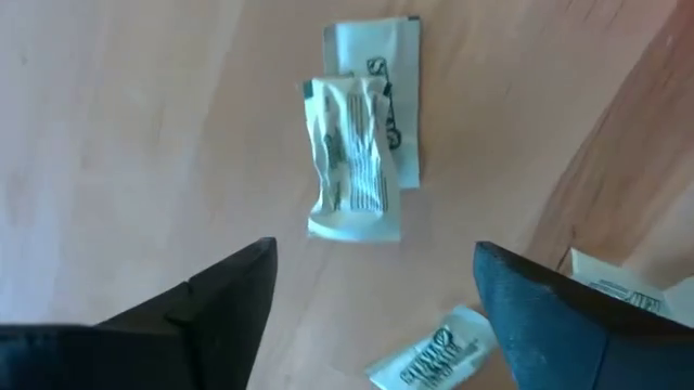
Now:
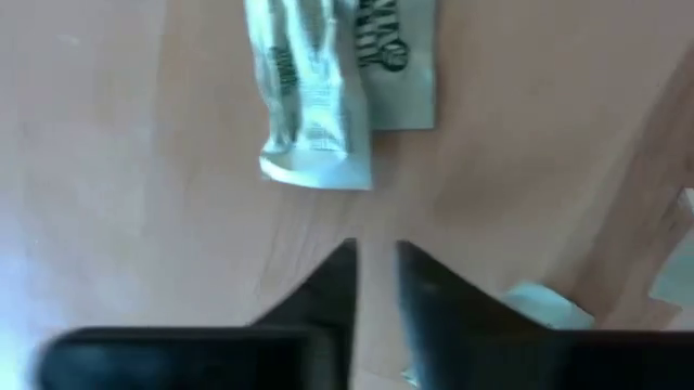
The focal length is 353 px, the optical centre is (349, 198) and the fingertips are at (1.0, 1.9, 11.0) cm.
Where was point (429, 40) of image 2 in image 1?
[415, 129]
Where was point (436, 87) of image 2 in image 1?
[419, 159]
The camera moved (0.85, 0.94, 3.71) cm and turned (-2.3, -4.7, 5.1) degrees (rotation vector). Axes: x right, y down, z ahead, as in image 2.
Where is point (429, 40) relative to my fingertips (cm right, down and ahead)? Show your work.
Same point in image 1: (415, 129)
Lens distortion: small
Without the rotation = (415, 129) rotated by (2.3, 4.7, -5.1) degrees = (439, 106)
Disparity in y = 106 - 40 = 66 px
Pixels from centre = 106 - 198 = -92 px
Depth = (focal length · move down - pixels from centre · move ahead) / disparity = (353 · 0.94 - (-92) · 3.71) / 66 = (331.82 - (-341.32)) / 66 = 673.14 / 66 = 10.2 cm
Right of the camera = (x - centre x) · depth / focal length = (429 - 349) · 10.2 / 353 = 2.3 cm
Down from the camera = (y - centre y) · depth / focal length = (40 - 198) · 10.2 / 353 = -4.6 cm
From the fingertips = (right, down, depth) - fingertips = (2.3, -4.6, 10.2) - (1.0, 1.9, 11.0) = (1.3, -6.5, -0.8) cm
Between the fingers? no
